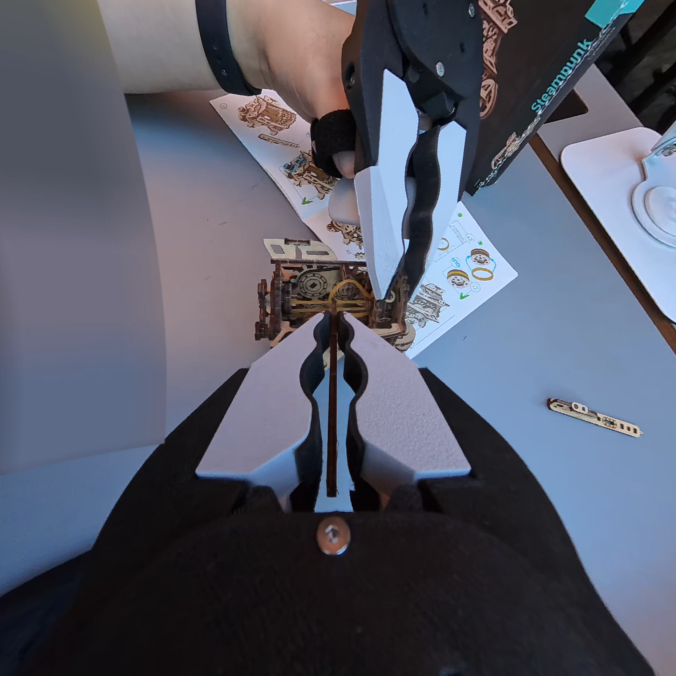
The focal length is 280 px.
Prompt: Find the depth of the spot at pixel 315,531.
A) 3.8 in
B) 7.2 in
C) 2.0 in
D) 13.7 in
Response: C

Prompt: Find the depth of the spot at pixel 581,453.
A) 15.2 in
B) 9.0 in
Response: B

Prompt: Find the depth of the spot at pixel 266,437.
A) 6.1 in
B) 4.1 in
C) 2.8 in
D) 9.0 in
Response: C

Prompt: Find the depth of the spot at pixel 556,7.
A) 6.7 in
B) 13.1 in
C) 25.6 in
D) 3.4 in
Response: A

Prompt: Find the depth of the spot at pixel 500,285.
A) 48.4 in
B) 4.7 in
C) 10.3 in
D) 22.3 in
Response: C

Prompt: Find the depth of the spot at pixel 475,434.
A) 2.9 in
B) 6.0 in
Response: A

